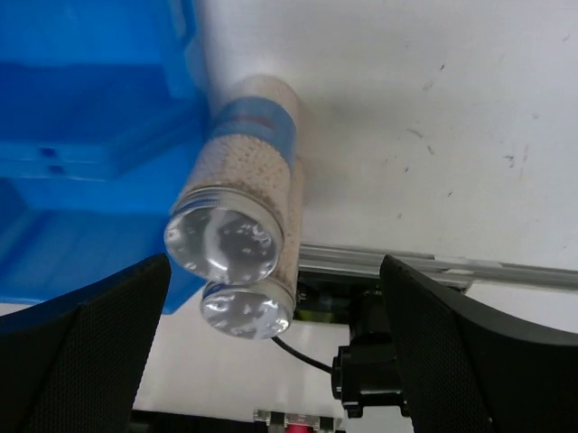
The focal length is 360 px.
- gripper has to go right for the white-lidded jar near (226, 229)? Yes or no?
- No
- how far forward along the approach axis is the white-lidded jar near (226, 229) relative to the finger tips
- ~0.8 in
